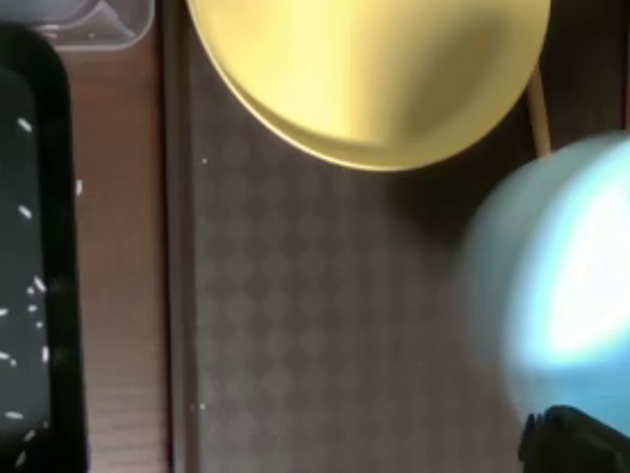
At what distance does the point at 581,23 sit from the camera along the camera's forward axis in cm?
40.4

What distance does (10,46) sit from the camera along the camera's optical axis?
0.911 ft

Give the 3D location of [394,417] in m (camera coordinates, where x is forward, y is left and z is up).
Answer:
(0.365, -0.036, -0.085)

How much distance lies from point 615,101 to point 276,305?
219 millimetres

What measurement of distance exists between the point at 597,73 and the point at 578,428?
358 mm

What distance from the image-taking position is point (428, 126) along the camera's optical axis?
0.36 metres

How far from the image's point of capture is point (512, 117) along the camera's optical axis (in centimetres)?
38.7

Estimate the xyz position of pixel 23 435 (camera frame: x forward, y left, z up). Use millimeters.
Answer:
(294, 119, -82)

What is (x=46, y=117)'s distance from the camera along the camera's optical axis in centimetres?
29.0

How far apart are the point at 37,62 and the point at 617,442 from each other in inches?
10.33

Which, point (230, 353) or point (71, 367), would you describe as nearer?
point (71, 367)

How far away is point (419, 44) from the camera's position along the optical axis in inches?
14.21

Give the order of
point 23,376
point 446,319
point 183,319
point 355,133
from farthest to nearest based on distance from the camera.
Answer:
point 446,319 → point 355,133 → point 183,319 → point 23,376

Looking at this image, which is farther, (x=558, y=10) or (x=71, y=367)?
(x=558, y=10)

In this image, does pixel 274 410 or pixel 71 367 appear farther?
pixel 274 410

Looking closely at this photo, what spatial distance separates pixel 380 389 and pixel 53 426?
0.498ft

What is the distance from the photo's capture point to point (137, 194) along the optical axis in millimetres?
310

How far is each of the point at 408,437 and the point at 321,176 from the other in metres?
0.13

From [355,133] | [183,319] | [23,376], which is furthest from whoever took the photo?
[355,133]

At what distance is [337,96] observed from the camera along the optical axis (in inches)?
13.57

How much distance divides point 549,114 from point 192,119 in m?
0.19

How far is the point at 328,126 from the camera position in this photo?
0.34 metres

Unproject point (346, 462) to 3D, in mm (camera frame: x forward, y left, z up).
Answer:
(355, -13, -105)
